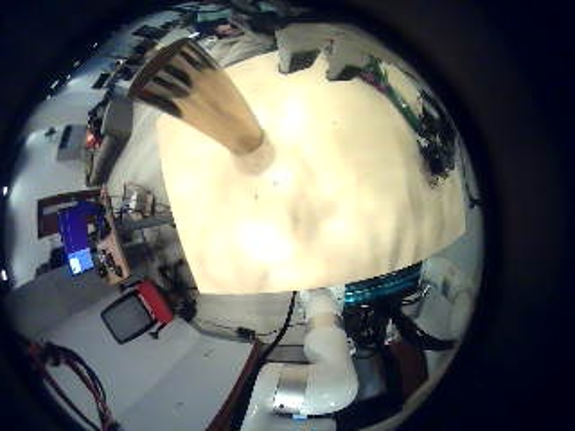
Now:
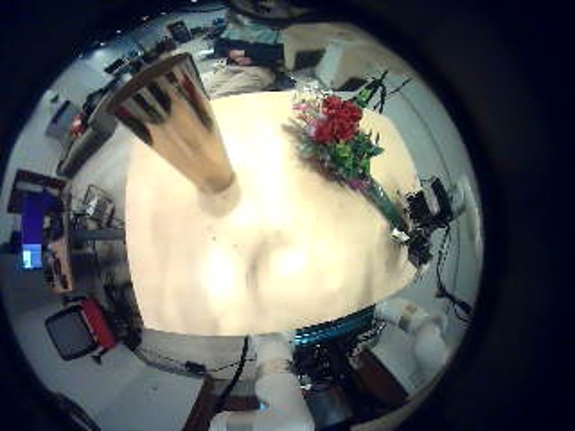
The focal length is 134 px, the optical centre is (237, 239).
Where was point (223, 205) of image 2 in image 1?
[259, 163]
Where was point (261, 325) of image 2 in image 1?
[309, 280]
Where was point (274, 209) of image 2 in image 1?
[310, 158]
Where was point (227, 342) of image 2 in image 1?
[275, 305]
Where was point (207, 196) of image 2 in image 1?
[241, 157]
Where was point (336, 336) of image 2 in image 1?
[382, 297]
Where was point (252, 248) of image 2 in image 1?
[294, 201]
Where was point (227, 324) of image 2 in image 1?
[275, 279]
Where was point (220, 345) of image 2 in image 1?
[268, 309]
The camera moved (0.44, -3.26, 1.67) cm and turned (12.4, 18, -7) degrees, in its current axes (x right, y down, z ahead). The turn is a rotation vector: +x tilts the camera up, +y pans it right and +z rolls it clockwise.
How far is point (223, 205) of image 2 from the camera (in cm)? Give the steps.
In image 1: (259, 163)
Lens distortion: too large to triangulate
Depth ≈ 32.2 cm
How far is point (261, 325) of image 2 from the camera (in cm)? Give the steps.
In image 1: (309, 280)
Lens distortion: too large to triangulate
Depth ≈ 31.0 cm
